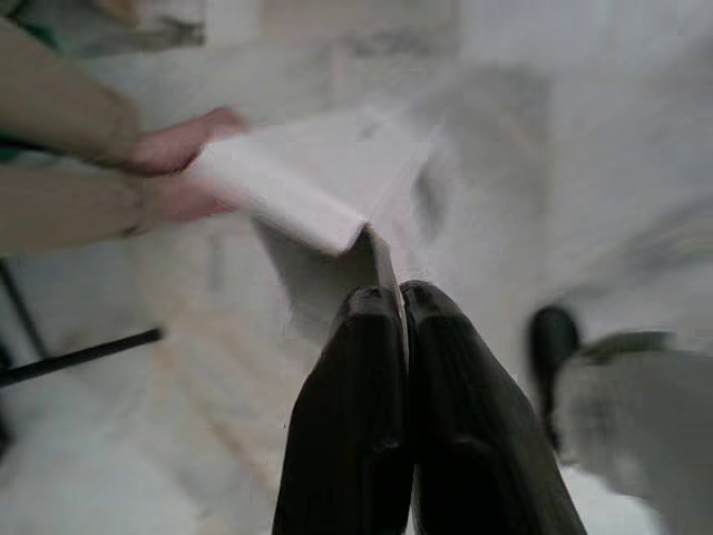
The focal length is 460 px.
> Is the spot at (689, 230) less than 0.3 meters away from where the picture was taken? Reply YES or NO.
NO
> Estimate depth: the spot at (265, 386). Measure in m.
about 0.769 meters
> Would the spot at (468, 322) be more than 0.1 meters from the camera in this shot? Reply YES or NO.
NO
